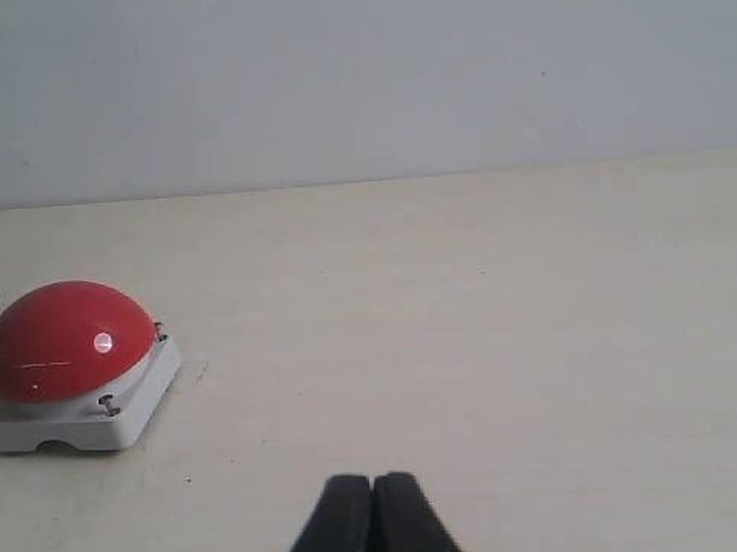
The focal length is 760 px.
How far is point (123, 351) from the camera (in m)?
0.401
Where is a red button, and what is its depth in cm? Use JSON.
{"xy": [66, 342], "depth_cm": 39.0}
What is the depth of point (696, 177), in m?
0.611
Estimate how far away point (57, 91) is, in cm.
63.8
